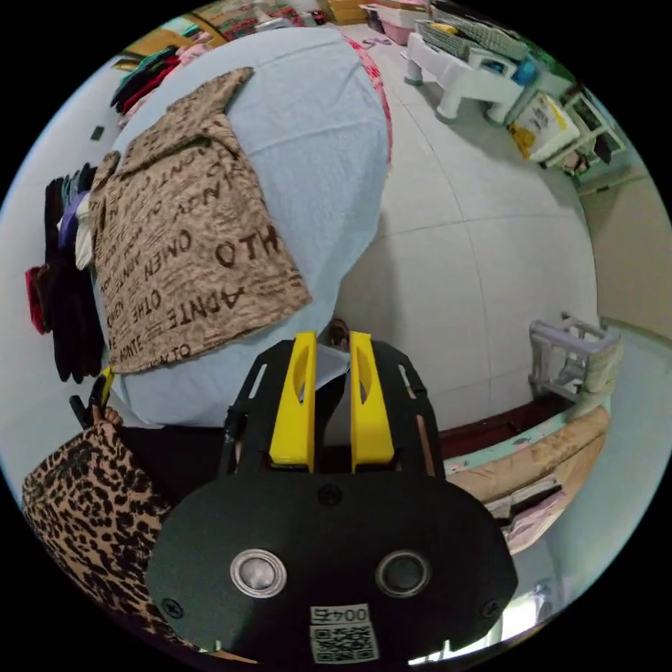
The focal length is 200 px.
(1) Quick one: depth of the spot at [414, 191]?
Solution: 30.1 inches.
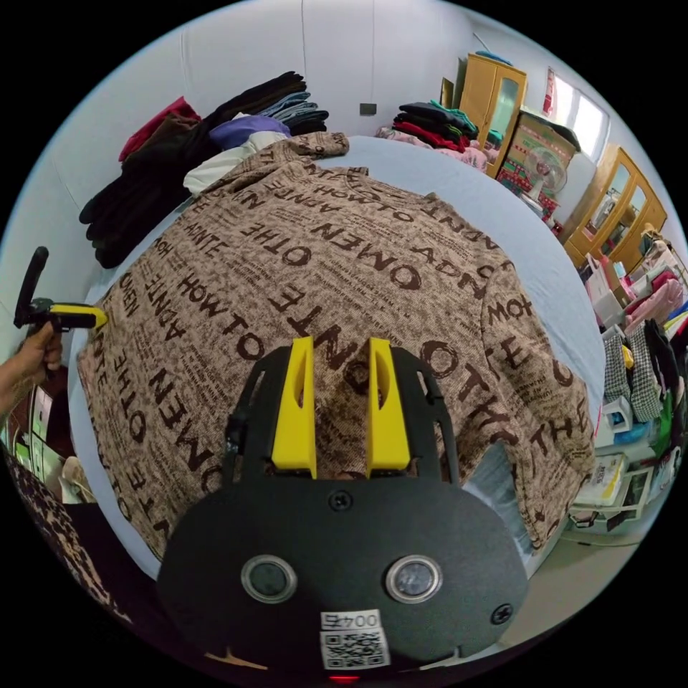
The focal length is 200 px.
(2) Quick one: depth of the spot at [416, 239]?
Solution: 9.2 inches.
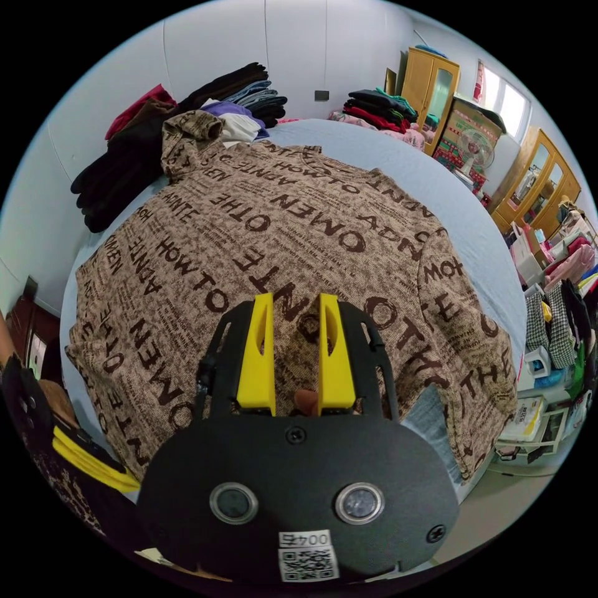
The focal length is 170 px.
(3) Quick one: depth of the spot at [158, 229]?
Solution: 9.0 inches.
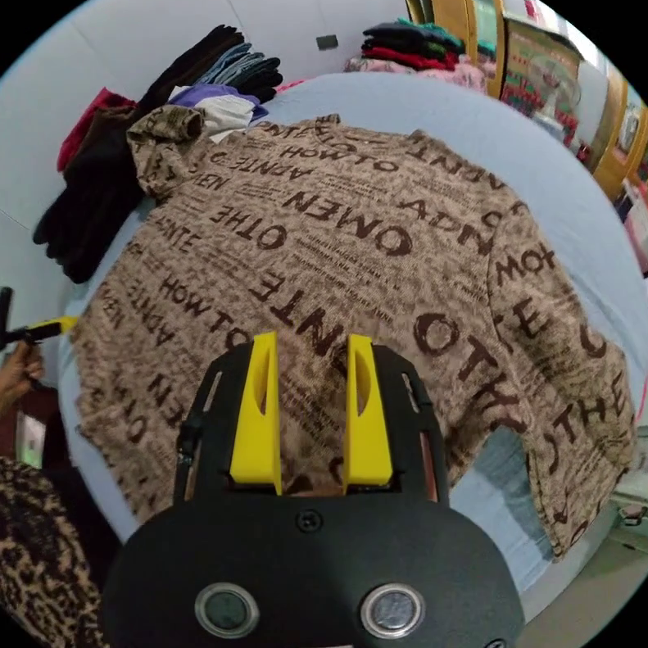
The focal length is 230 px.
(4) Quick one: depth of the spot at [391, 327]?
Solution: 7.0 inches.
